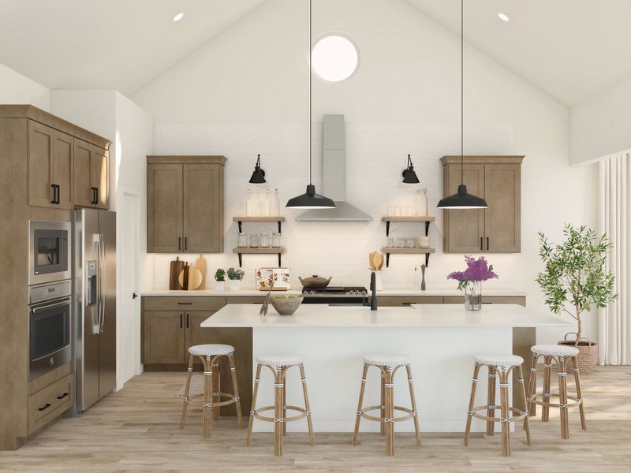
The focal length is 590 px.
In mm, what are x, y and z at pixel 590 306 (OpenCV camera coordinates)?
(3357, 852, 7150)

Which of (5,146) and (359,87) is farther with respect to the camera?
(359,87)

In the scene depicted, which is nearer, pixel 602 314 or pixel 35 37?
pixel 35 37

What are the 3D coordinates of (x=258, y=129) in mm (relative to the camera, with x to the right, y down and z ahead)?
(-719, -1344, 7402)

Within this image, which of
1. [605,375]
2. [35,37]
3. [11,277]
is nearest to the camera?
[11,277]

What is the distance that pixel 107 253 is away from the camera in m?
5.60

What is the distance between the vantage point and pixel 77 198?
516 cm

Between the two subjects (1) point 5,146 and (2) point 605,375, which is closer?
(1) point 5,146

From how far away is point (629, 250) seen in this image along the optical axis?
7060 mm

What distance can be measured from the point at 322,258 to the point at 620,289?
3.64 m

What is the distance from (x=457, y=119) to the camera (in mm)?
7389

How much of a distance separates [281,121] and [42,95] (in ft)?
9.02

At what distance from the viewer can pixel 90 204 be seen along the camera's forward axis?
5478 mm

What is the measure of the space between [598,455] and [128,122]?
540 cm

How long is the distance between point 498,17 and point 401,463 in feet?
15.4

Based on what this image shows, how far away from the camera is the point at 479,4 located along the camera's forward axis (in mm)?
6283

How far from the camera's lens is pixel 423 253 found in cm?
713

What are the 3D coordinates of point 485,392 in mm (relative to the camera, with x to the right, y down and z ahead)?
(1355, 1241, 4674)

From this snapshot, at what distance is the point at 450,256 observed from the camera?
738 cm

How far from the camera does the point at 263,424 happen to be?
15.3 feet

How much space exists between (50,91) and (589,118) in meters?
5.93

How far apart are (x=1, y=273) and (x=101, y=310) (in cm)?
129

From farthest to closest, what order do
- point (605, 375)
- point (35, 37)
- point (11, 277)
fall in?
1. point (605, 375)
2. point (35, 37)
3. point (11, 277)
